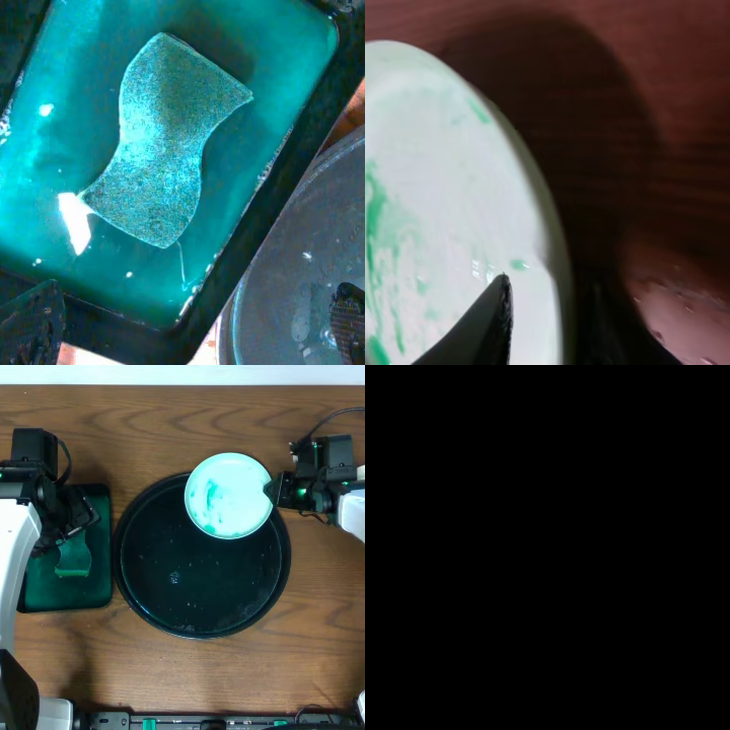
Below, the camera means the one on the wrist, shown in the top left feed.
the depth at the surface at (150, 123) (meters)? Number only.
0.217
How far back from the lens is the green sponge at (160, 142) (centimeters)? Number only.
22.0
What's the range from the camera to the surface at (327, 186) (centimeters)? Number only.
23.3
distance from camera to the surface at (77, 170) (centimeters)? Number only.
22.4
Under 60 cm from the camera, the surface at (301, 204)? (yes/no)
yes
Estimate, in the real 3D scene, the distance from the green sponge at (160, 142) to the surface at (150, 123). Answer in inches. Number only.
0.6
